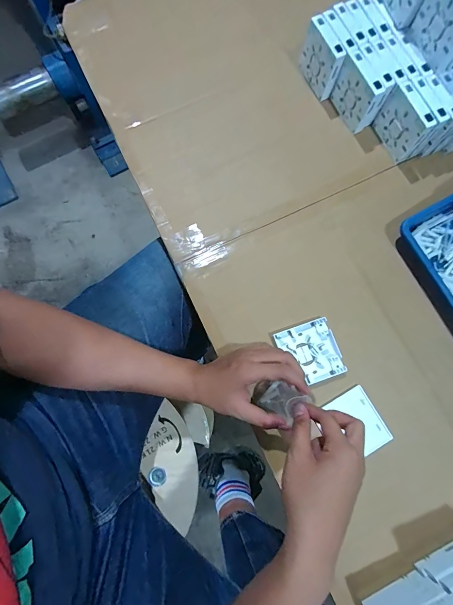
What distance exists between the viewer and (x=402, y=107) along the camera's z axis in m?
0.496

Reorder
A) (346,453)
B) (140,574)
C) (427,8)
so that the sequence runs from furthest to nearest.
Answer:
(427,8) > (140,574) > (346,453)

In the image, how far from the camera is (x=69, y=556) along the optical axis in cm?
32.6

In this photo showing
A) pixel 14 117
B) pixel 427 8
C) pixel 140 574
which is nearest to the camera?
pixel 140 574

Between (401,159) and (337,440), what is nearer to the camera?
(337,440)

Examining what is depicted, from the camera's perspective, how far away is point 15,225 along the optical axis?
1.318 m

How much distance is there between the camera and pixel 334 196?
53.8 cm

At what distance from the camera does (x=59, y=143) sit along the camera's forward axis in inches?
55.96

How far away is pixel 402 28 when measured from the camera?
500mm

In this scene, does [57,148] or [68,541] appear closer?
[68,541]

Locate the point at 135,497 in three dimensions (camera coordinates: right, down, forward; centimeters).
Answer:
(-12.1, 25.9, 41.9)

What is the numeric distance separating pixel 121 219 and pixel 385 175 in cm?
108.2

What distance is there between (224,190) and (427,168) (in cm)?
35.1

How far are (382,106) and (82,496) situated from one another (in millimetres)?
713

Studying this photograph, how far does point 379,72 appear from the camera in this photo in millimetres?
484

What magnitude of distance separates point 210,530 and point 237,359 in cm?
96.7

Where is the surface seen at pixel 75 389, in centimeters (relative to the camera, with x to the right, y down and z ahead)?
(-19.0, 10.9, 39.8)

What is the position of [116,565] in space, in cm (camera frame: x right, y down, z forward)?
(-12.7, 30.3, 36.5)

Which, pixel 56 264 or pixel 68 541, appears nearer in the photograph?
pixel 68 541

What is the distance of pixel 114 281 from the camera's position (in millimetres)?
519

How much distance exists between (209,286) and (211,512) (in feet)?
3.259

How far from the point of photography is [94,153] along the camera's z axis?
4.471 ft

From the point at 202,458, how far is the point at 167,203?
58.1cm
